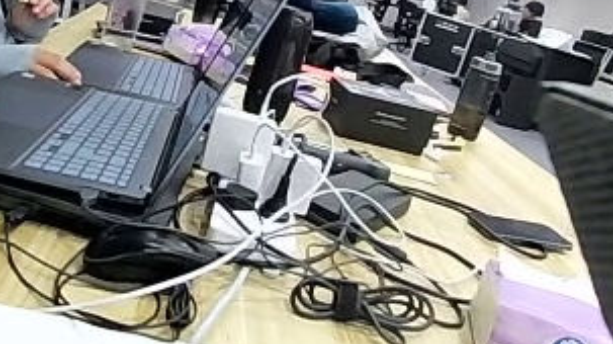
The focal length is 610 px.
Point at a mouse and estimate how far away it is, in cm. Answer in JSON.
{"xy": [126, 255], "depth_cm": 52.1}
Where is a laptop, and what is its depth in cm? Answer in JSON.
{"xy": [79, 146], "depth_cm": 71.8}
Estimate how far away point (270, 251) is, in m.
0.628
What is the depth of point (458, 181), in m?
1.145
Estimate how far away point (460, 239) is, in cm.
84.9
